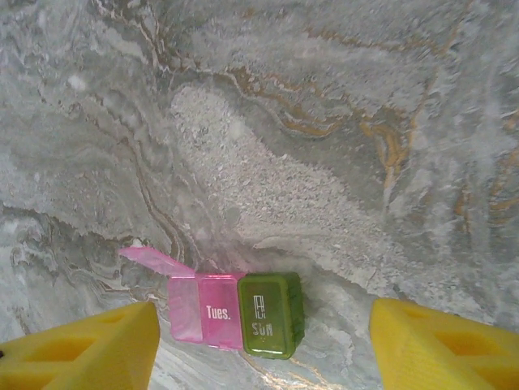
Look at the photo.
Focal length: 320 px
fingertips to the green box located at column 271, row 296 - 6.7 centimeters
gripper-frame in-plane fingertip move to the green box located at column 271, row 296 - right 0.4 centimeters / down 4.1 centimeters
